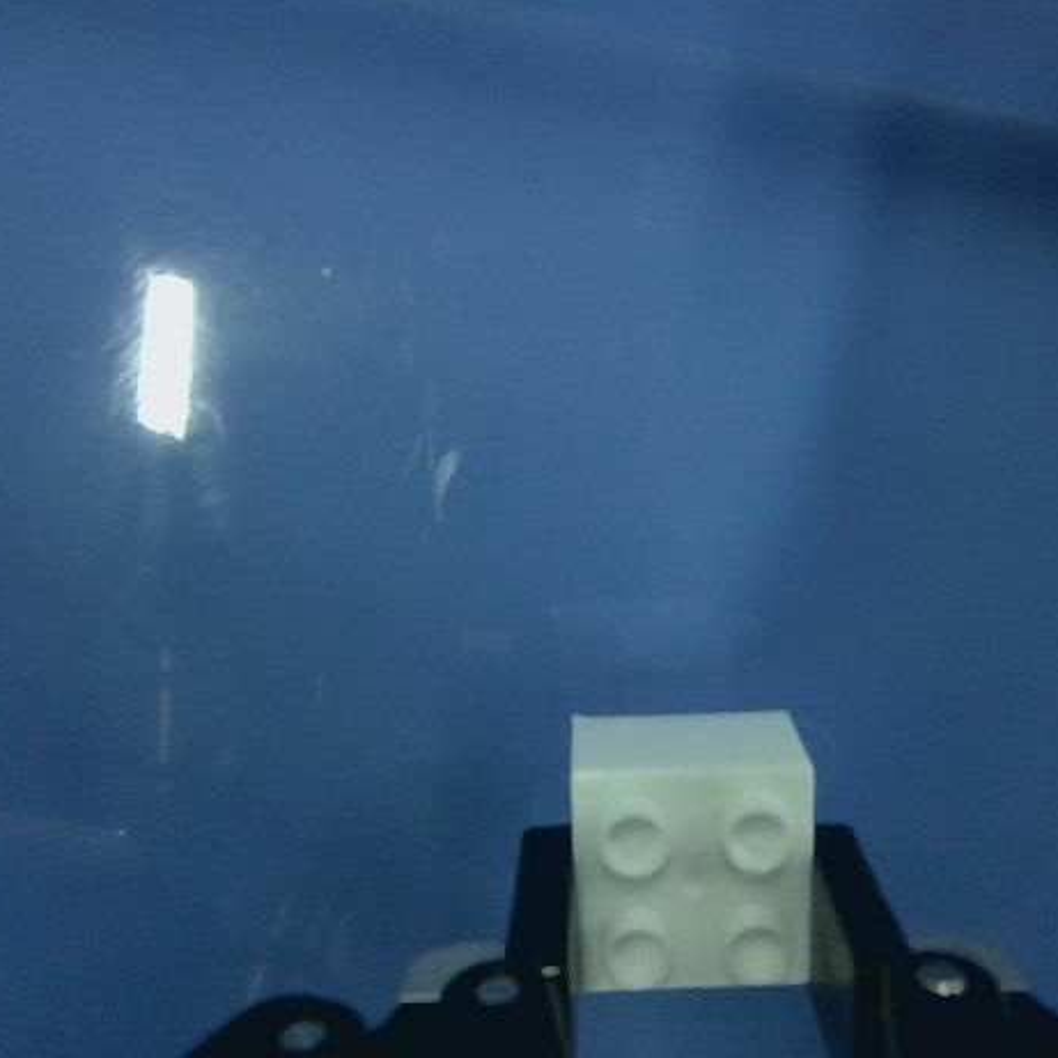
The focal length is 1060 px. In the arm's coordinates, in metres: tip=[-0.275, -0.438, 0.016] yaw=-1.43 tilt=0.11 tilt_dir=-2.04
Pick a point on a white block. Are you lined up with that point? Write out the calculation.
White block: pixel (689, 838)
Where the gripper would land: (663, 821)
Offset right in the image ≈ -0.002 m
Offset up in the image ≈ 0.019 m
Image right, in the arm's axes = (cos(yaw), sin(yaw)) = (cos(-1.43), sin(-1.43)) = (0.140, -0.990)
Image up, in the arm's axes = (-sin(yaw), cos(yaw)) = (0.990, 0.140)
Move = offset right × image right + offset up × image up = -0.002 × (0.140, -0.990) + 0.019 × (0.990, 0.140) = (0.019, 0.005) m
New position = tip + move = (-0.275, -0.438) + (0.019, 0.005) = (-0.256, -0.433) m
Distance to move = √(0.019² + 0.005²) = 0.01965 m
Lined up (within 0.02 m)? 0.01965 < 0.02, so yes
